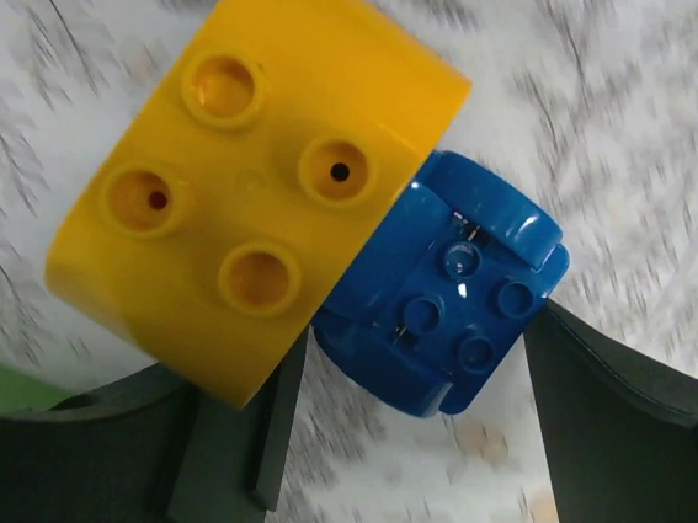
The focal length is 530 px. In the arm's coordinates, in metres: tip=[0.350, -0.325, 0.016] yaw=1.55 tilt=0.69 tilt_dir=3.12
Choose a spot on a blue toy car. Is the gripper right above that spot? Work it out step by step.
Blue toy car: pixel (440, 289)
Where the gripper would land: (414, 299)
Error right in the image: about 0.006 m
Error up in the image: about 0.013 m
Image right, in the arm's axes = (cos(yaw), sin(yaw)) = (cos(1.55), sin(1.55)) = (0.021, 1.000)
Image up, in the arm's axes = (-sin(yaw), cos(yaw)) = (-1.000, 0.021)
Move = error right * image right + error up * image up = 0.006 * (0.021, 1.000) + 0.013 * (-1.000, 0.021) = (-0.013, 0.006) m
Target = tip + move = (0.350, -0.325) + (-0.013, 0.006) = (0.337, -0.319) m
Length of the move = sqrt((-0.013)^2 + 0.006^2) = 0.014 m
Lined up (within 0.02 m)? 0.014 < 0.02, so yes
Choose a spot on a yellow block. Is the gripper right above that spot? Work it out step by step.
Yellow block: pixel (255, 166)
Where the gripper would land: (414, 299)
Error right in the image: about -0.020 m
Error up in the image: about 0.042 m
Image right, in the arm's axes = (cos(yaw), sin(yaw)) = (cos(1.55), sin(1.55)) = (0.021, 1.000)
Image up, in the arm's axes = (-sin(yaw), cos(yaw)) = (-1.000, 0.021)
Move = error right * image right + error up * image up = -0.020 * (0.021, 1.000) + 0.042 * (-1.000, 0.021) = (-0.042, -0.019) m
Target = tip + move = (0.350, -0.325) + (-0.042, -0.019) = (0.308, -0.344) m
Length of the move = sqrt((-0.042)^2 + (-0.019)^2) = 0.046 m
Lined up (within 0.02 m)? 0.046 >= 0.02, so no
